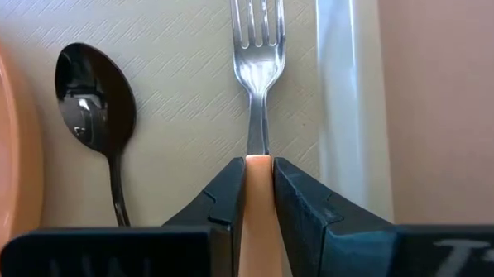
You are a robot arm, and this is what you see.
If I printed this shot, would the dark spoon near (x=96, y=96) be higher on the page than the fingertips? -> Yes
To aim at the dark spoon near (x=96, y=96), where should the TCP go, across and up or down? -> Left 7.8 centimetres, then up 2.5 centimetres
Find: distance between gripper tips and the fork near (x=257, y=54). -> About 5.3 centimetres
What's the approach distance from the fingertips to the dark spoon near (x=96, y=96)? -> About 2.7 centimetres
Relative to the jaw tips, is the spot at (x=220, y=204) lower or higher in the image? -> Lower
